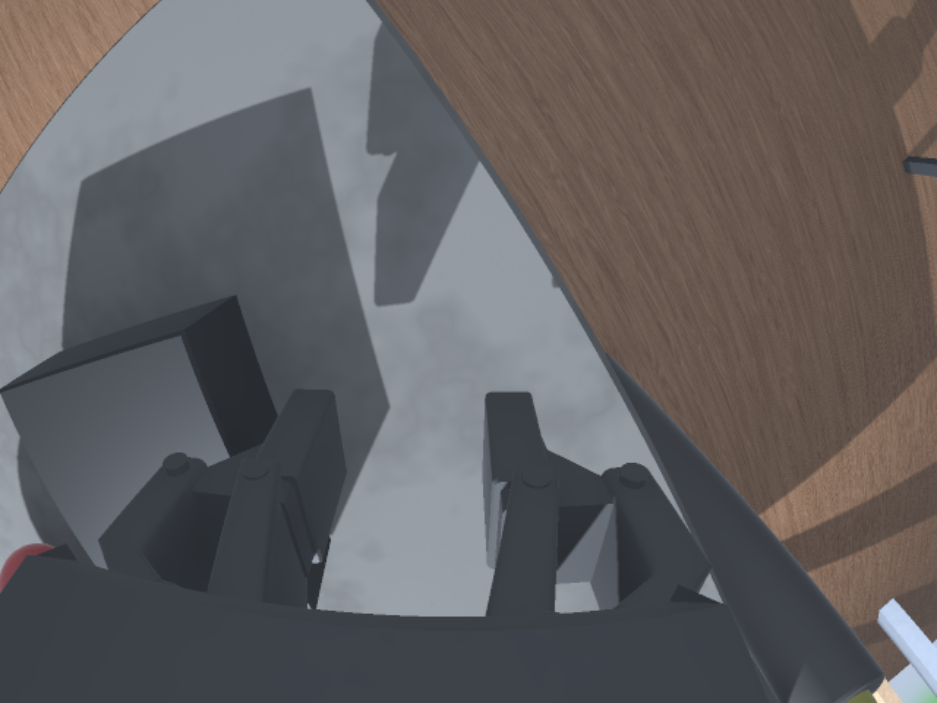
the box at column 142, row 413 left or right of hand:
Left
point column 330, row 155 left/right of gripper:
Left
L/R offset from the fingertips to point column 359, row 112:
Left: 12 millimetres
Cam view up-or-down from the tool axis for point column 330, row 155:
Up
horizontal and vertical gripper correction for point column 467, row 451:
Right: 12 millimetres, down: 21 millimetres
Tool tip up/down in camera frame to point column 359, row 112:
Up
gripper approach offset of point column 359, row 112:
29 millimetres
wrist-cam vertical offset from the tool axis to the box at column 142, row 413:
Up: 10 millimetres
